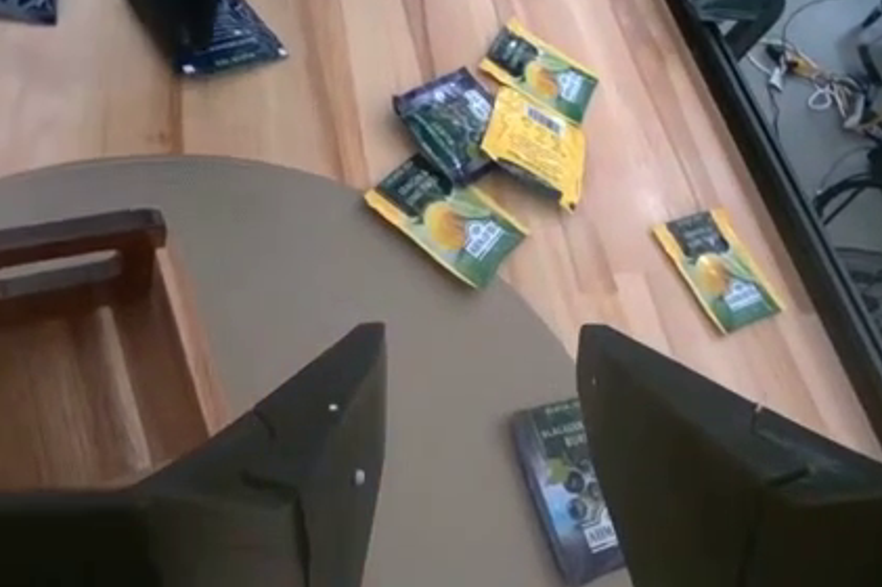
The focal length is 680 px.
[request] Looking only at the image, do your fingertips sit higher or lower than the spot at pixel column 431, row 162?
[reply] lower
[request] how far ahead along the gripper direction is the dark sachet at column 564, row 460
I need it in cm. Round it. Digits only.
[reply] 16
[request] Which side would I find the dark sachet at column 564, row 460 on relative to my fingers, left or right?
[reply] right
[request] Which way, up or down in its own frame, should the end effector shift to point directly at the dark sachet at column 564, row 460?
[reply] down
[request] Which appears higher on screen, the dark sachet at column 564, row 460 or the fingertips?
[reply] the fingertips
